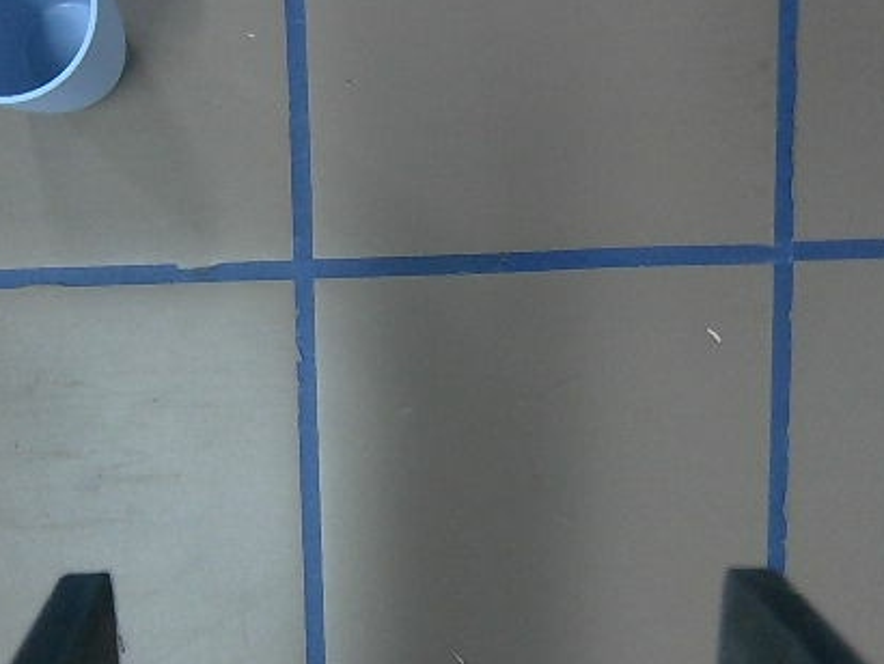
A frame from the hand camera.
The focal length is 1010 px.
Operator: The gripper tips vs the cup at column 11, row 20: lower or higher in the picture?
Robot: lower
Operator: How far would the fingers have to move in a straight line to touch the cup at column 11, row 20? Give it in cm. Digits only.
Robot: 41.7
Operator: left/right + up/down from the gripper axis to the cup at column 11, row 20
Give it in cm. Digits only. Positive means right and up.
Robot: [-17.9, 12.6]
